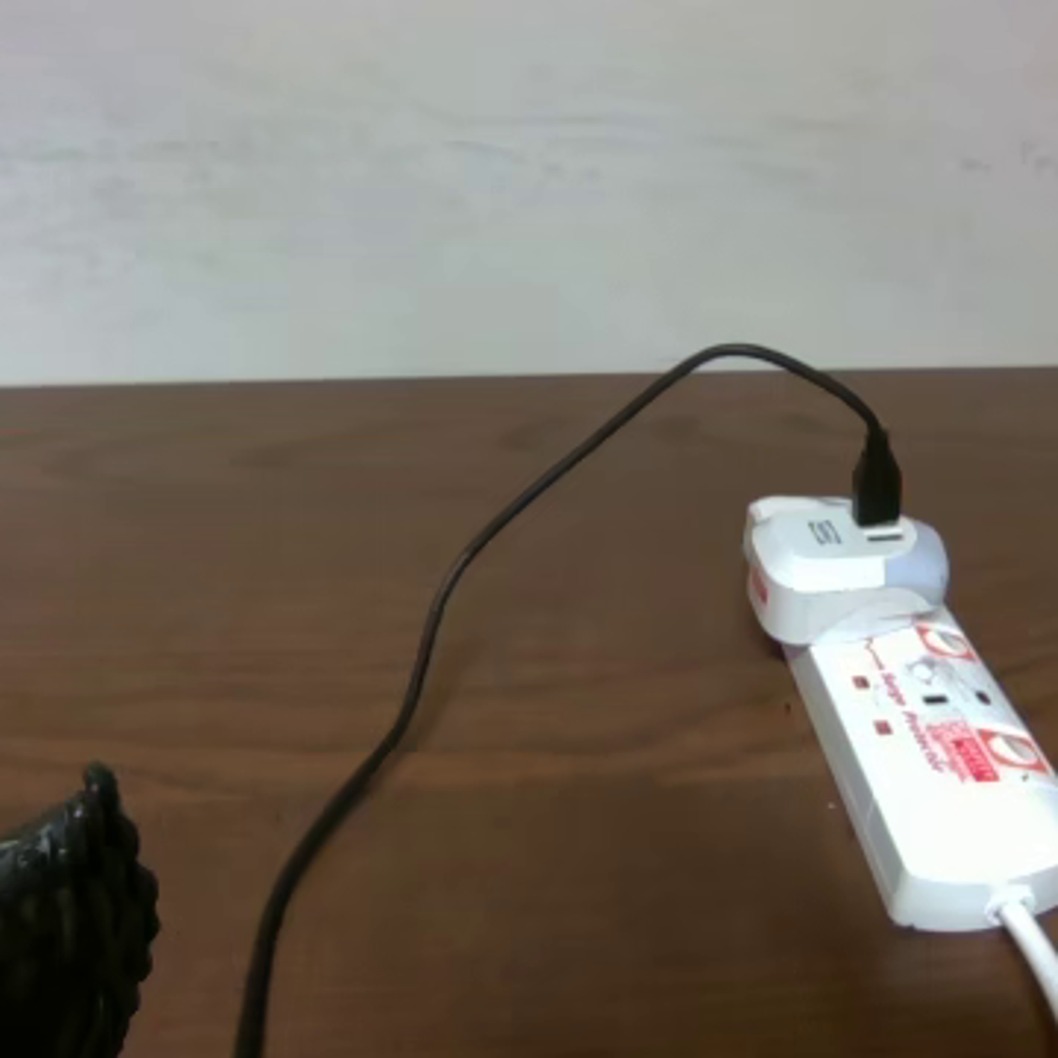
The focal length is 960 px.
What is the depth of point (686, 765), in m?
0.325
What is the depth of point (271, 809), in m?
0.309
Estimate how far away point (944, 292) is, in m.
0.606
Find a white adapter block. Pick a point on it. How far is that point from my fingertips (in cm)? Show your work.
Where the fingertips would meet: at (594, 875), depth ~ 9.5 cm
White adapter block: at (962, 806), depth ~ 27.5 cm
Ahead = object depth - fingertip depth = 27.5 - 9.5 = 18.0 cm
Right of the fingertips ~ 10.6 cm
Down from the fingertips ~ 4.7 cm
Straight-line distance = sqrt(ahead**2 + right**2 + down**2) = sqrt(18.0**2 + 10.6**2 + 4.7**2) = 21.4 cm
